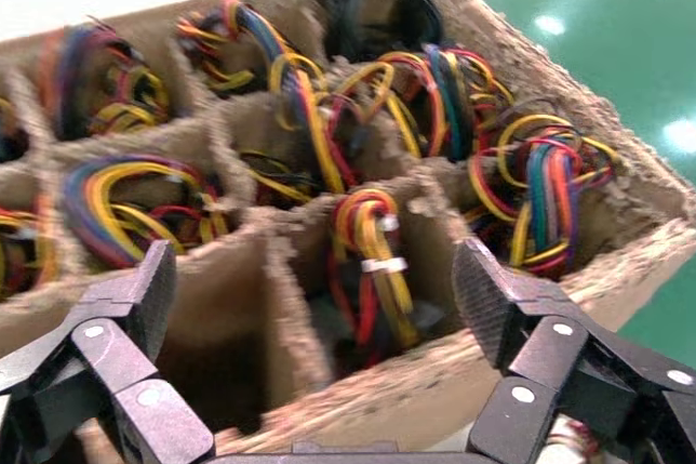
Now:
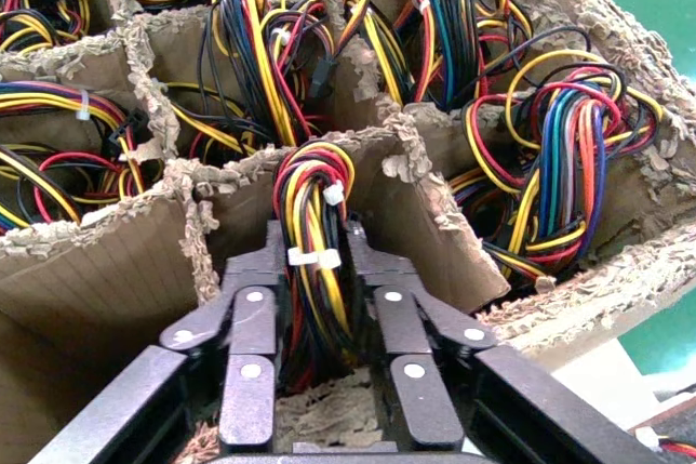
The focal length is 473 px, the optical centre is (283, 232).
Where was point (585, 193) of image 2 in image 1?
[564, 218]
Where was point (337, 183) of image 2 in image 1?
[389, 216]
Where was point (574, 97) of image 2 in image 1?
[548, 148]
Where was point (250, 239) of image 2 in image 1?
[313, 263]
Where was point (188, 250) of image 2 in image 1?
[271, 272]
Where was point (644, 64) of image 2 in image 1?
[598, 122]
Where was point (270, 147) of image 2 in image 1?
[324, 195]
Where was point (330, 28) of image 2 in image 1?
[360, 105]
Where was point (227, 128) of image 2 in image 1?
[288, 182]
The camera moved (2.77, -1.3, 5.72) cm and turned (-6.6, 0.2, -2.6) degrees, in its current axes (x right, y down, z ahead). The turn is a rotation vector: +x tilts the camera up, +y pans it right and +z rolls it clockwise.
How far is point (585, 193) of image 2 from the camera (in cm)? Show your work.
Match in image 1: (564, 218)
Lens distortion: small
Corrected for the turn = (564, 218) rotated by (6.6, -0.2, 2.6) degrees = (566, 176)
Parallax in x = 566 - 585 = -19 px
Pixels from centre = 566 - 283 = 283 px
Depth = (focal length * move right - pixels from centre * move ahead) / parallax = (473 * 2.77 - 283 * 5.72) / (-19) = (1310.21 - 1618.76) / (-19) = -308.55 / (-19) = 16.2 cm
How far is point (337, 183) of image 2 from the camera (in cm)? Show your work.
Match in image 1: (389, 216)
Lens distortion: small
Corrected for the turn = (389, 216) rotated by (6.6, -0.2, 2.6) degrees = (390, 166)
Parallax in x = 390 - 337 = 53 px
Pixels from centre = 390 - 283 = 107 px
Depth = (focal length * move right - pixels from centre * move ahead) / parallax = (473 * 2.77 - 107 * 5.72) / 53 = (1310.21 - 612.04) / 53 = 698.17 / 53 = 13.2 cm
